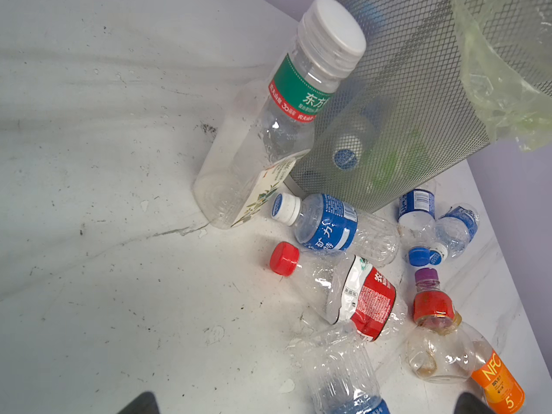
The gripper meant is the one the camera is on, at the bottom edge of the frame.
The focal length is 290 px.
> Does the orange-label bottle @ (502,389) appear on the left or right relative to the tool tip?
right
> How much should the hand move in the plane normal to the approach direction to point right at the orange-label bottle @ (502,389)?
right: 26.8 centimetres, then down: 26.2 centimetres
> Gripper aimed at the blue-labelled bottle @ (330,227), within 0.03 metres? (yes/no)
no
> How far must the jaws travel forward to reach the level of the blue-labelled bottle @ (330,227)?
22.9 centimetres
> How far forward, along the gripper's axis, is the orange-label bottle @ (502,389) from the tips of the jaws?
21.2 centimetres
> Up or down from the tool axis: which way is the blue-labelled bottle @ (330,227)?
down
